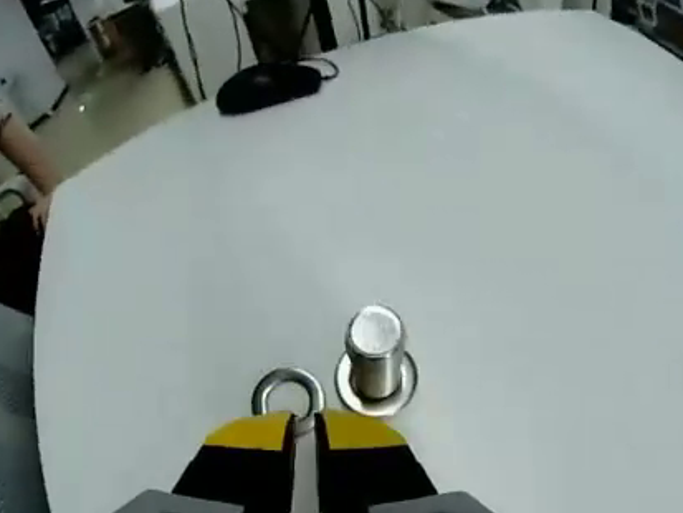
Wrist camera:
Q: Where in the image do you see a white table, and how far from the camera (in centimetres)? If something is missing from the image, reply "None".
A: column 533, row 192, 22.3 centimeters
